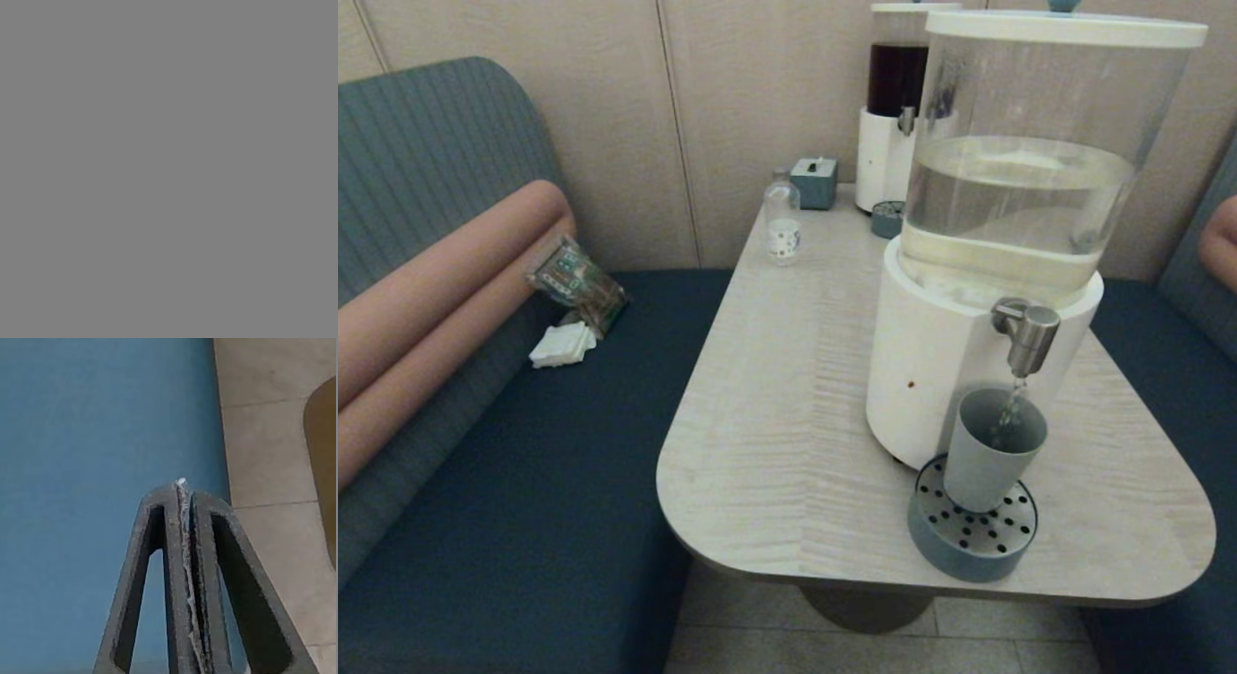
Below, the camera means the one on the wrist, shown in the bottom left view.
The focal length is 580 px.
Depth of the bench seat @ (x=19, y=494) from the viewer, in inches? 29.1 inches.
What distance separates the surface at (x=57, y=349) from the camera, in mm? 936 millimeters.
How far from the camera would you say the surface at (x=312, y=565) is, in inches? 45.8 inches.
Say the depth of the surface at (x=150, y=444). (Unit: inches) 30.2 inches.
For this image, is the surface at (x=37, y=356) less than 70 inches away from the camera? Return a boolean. True
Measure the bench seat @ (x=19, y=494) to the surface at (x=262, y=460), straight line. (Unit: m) 0.735 meters.
